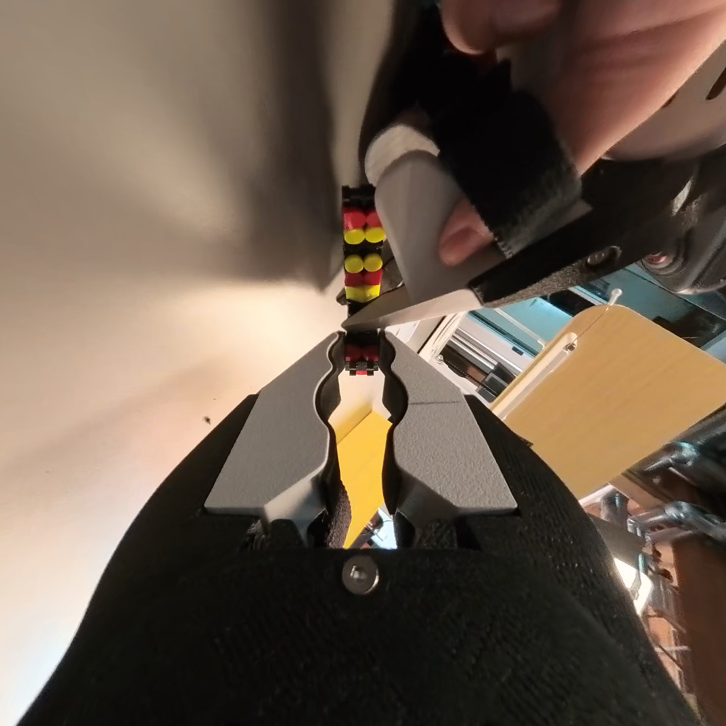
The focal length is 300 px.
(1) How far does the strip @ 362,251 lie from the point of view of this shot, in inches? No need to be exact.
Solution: The depth is 5 in.
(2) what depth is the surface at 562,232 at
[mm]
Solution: That's 94 mm.
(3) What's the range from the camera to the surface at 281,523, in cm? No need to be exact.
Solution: About 6 cm.
